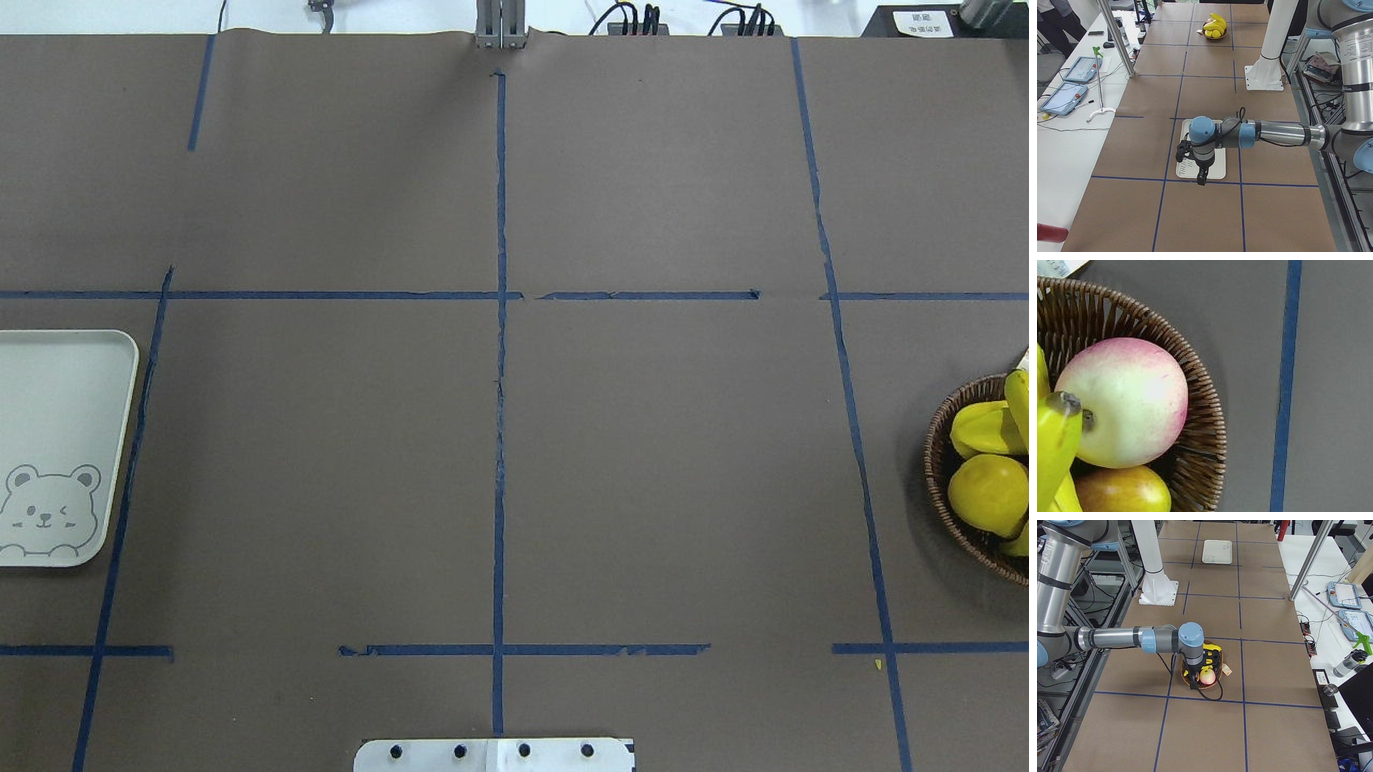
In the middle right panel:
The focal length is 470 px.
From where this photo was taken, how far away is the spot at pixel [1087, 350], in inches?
~11.7 inches

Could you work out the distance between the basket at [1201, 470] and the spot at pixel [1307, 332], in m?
~0.129 meters

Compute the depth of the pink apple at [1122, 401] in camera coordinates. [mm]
~277 millimeters

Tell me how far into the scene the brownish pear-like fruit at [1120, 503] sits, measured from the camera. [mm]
~304 millimeters

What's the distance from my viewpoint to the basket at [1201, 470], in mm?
~327 millimeters

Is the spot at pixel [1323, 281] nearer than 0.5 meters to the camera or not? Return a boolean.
True

